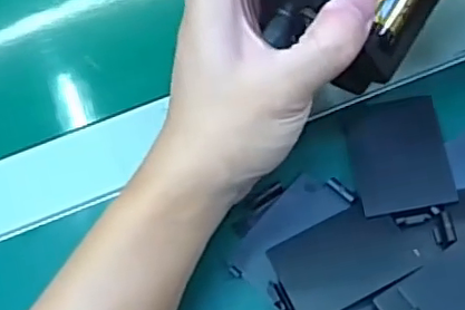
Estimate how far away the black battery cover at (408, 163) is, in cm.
32.7
